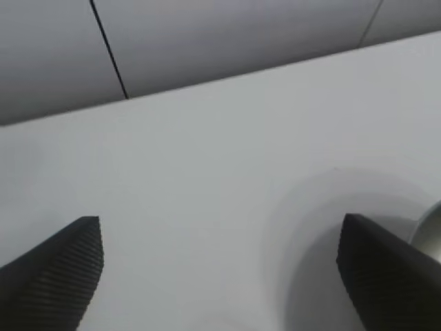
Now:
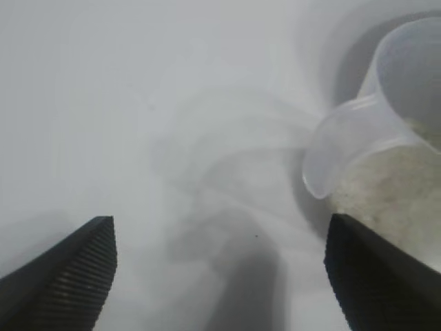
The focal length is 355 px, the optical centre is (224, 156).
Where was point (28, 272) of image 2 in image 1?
on the gripper
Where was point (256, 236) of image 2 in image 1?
out of view
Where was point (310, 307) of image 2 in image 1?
out of view
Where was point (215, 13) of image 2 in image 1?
[192, 226]
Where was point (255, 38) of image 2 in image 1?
[221, 252]
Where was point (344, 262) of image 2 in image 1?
on the gripper
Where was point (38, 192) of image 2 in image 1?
out of view
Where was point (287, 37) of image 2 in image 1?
[244, 250]
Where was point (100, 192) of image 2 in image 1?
out of view
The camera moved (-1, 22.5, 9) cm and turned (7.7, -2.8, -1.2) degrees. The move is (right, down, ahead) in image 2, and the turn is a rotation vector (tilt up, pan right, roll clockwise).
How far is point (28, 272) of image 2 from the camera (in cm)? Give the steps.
In image 1: it moves with the camera, so can't triangulate
Depth by eye: about 8.3 cm
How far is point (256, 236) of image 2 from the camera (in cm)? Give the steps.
In image 1: out of view, so can't triangulate
Depth by eye: about 16.7 cm
